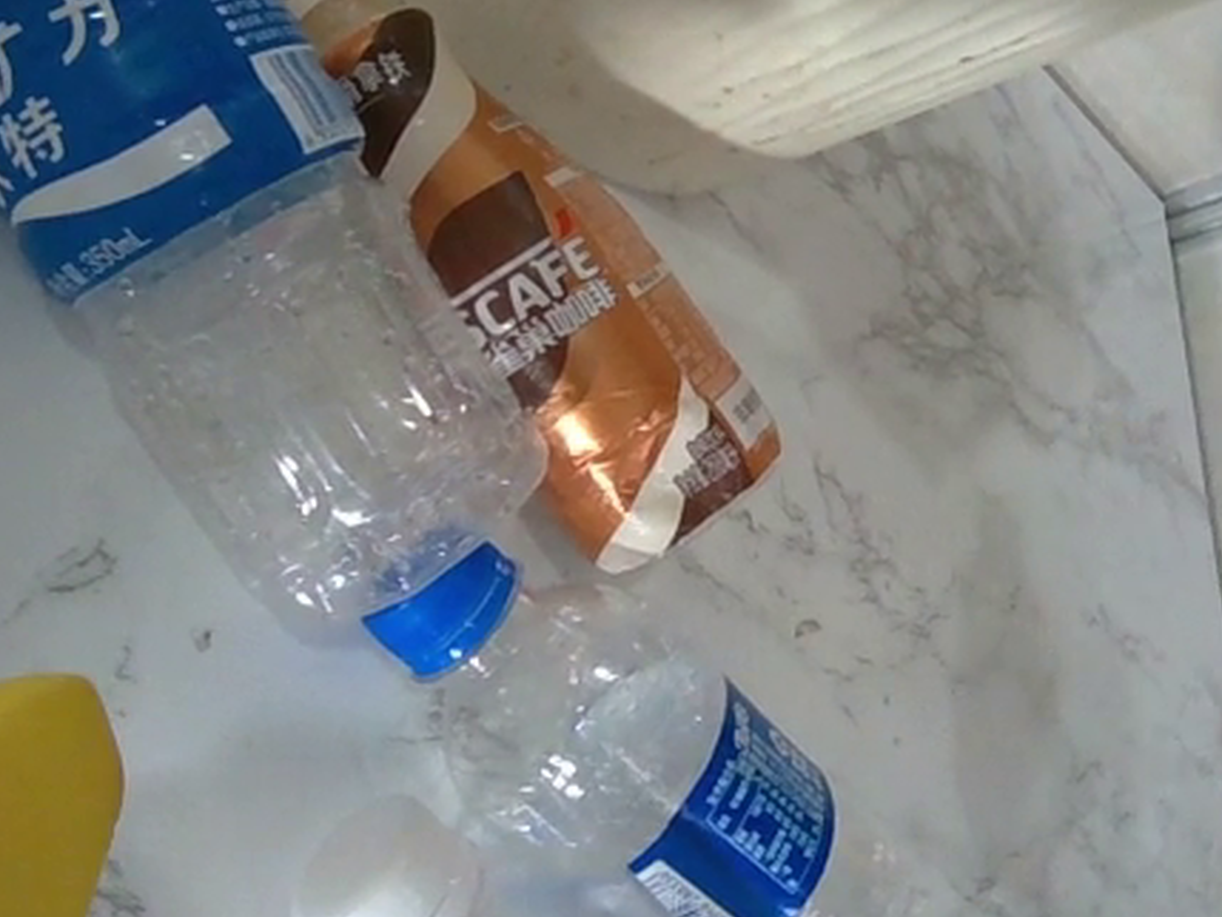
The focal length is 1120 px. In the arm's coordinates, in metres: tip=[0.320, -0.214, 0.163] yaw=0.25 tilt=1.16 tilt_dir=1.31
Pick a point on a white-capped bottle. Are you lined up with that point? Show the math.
White-capped bottle: at (126, 86)
Spot straight below the gripper: (19, 795)
Offset right in the picture ≈ -0.029 m (as if seen from straight overhead; perspective puts the point's pixel right of the landing spot)
Offset up in the picture ≈ 0.101 m
Picture right, in the arm's axes = (cos(yaw), sin(yaw)) = (cos(0.25), sin(0.25)) = (0.969, 0.247)
Picture up, in the arm's axes = (-sin(yaw), cos(yaw)) = (-0.247, 0.969)
Move = offset right × picture right + offset up × picture up = -0.029 × (0.969, 0.247) + 0.101 × (-0.247, 0.969) = (-0.053, 0.091) m
Target = tip + move = (0.320, -0.214) + (-0.053, 0.091) = (0.267, -0.123) m
Distance to move = √((-0.053)² + 0.091²) = 0.105 m
Lined up (within 0.02 m)? 0.105 ≥ 0.02, so no
